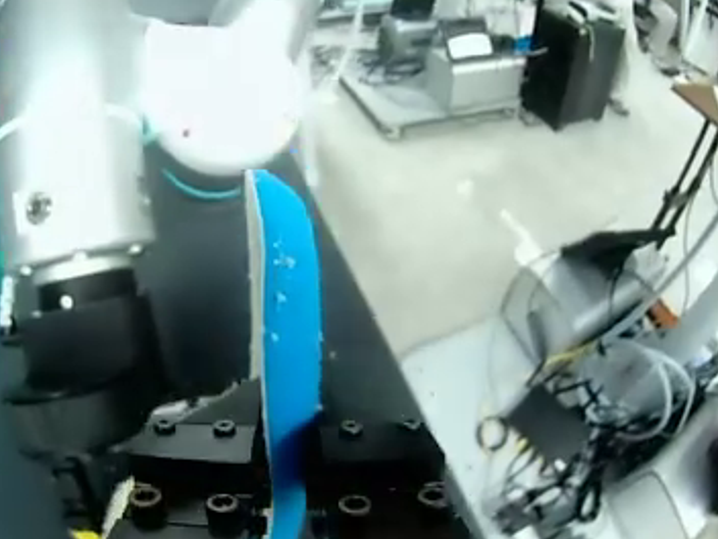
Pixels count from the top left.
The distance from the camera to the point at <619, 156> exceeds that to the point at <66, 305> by 5.7 ft.
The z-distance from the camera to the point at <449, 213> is 5.1 ft.
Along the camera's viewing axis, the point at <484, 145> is 6.1 ft out.
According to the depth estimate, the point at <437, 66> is 5.7 ft from the camera.
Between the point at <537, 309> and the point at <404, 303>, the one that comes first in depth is the point at <537, 309>.
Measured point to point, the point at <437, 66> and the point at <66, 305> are 6.2 ft apart.
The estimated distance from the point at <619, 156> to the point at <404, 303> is 5.1 ft.
